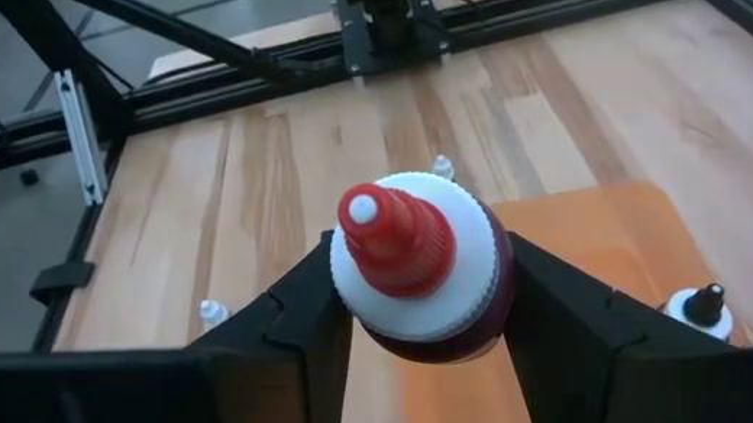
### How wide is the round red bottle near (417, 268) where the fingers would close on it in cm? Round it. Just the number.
3

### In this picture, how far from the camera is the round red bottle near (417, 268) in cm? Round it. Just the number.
8

